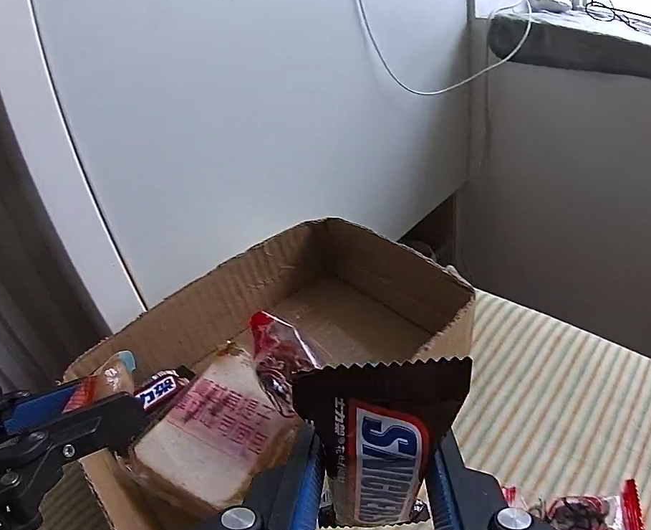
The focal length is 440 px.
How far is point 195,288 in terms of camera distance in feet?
1.083

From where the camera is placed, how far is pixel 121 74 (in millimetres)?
291

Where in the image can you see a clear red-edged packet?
[589,512]

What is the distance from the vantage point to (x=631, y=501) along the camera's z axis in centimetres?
17.5

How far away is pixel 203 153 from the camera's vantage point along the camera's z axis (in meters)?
0.377

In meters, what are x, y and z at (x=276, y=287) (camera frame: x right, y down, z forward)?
(-0.042, 0.019, 0.377)

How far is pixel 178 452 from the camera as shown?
236 millimetres

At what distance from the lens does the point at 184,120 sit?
350 mm

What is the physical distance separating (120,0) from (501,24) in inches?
22.24

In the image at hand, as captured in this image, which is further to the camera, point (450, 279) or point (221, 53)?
point (221, 53)

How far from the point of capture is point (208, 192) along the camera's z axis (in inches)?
15.58

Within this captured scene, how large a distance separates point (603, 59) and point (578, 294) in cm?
43.3

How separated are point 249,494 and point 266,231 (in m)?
0.396

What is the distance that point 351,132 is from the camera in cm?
51.9

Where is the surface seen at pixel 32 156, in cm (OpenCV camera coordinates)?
(-20.4, -8.1, 25.2)

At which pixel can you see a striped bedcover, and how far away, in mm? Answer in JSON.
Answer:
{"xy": [618, 429], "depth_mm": 232}

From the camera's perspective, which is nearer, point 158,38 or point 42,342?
point 158,38

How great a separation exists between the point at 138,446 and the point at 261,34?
1.166 ft

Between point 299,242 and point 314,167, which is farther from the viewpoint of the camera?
point 314,167
